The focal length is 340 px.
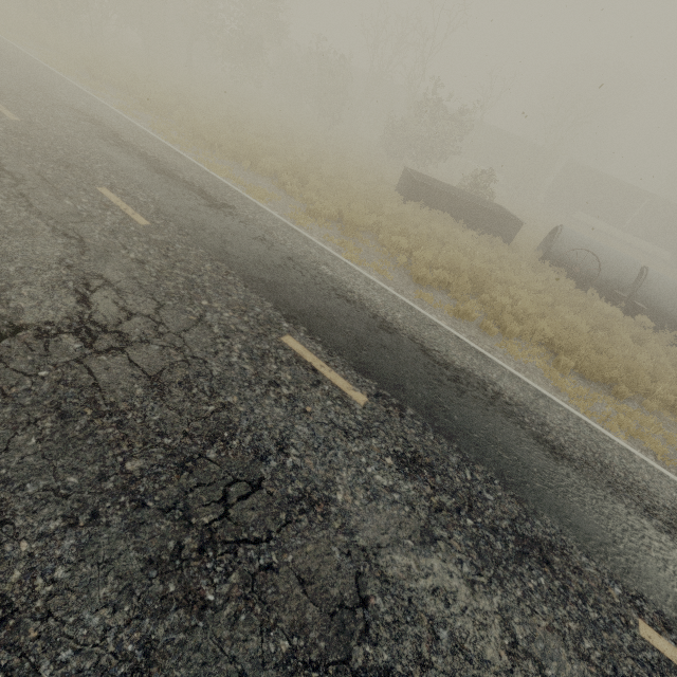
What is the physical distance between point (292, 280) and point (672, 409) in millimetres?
9871

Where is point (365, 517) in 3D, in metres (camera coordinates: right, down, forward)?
(0.26, 1.73, 3.26)

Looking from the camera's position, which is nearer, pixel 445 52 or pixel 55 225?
pixel 55 225

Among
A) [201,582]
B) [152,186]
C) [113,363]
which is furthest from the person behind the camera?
[152,186]

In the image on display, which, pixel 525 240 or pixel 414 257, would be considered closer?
pixel 414 257

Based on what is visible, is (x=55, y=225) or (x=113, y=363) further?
(x=55, y=225)

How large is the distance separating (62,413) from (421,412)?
4.03 m

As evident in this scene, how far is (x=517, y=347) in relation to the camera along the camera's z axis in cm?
789

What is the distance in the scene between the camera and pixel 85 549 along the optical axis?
8.00 feet

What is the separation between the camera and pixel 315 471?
3461mm

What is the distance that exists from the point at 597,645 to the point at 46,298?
6.74 meters

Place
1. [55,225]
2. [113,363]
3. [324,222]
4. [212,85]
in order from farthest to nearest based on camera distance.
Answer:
[212,85]
[324,222]
[55,225]
[113,363]

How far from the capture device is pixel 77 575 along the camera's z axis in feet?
7.63

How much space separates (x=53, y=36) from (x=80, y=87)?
795 centimetres

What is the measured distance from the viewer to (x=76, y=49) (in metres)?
16.0

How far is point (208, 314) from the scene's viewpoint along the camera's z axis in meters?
4.75

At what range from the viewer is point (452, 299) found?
9023 millimetres

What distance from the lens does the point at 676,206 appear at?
108 feet

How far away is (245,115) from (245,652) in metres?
21.0

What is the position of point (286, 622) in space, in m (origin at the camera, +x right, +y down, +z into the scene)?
(-0.38, 2.08, 2.48)
